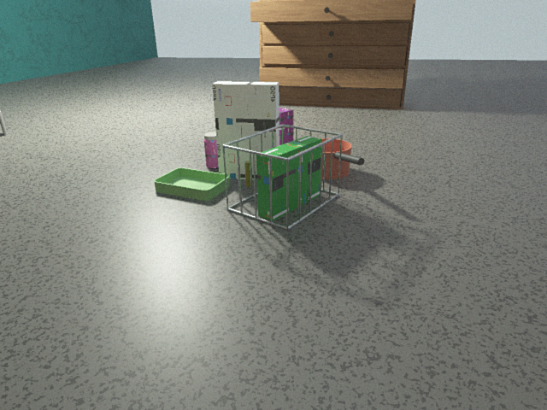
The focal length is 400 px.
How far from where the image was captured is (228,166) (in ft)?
4.419

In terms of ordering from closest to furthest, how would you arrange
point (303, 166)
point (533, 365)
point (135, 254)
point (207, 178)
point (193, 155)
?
point (533, 365) < point (135, 254) < point (303, 166) < point (207, 178) < point (193, 155)

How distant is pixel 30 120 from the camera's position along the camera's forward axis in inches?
88.55

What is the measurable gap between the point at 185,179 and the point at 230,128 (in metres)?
0.234

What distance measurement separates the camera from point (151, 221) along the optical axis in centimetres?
108.4

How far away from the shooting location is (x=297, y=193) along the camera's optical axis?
1.126 metres

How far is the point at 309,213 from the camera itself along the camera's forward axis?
3.598 feet

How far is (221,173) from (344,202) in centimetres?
41.0

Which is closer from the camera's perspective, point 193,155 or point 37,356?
point 37,356

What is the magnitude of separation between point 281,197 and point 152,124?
1291 millimetres

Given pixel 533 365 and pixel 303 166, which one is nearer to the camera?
pixel 533 365

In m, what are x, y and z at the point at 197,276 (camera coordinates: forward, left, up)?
(0.849, 0.160, -0.151)

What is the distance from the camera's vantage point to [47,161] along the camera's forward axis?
5.167 ft

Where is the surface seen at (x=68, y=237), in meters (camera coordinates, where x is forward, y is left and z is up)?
(1.009, 0.514, -0.083)

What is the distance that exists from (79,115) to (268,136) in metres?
1.561

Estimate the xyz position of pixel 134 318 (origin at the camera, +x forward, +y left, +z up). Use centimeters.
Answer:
(73.2, 25.3, -20.6)

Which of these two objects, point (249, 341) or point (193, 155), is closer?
point (249, 341)

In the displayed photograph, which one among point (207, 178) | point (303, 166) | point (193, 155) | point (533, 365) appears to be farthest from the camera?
point (193, 155)

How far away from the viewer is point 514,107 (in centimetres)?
235.9

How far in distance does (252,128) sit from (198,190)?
26.6cm

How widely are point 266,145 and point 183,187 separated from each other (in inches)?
11.59

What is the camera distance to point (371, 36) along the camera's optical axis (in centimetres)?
221.7

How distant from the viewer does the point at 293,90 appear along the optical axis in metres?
2.453
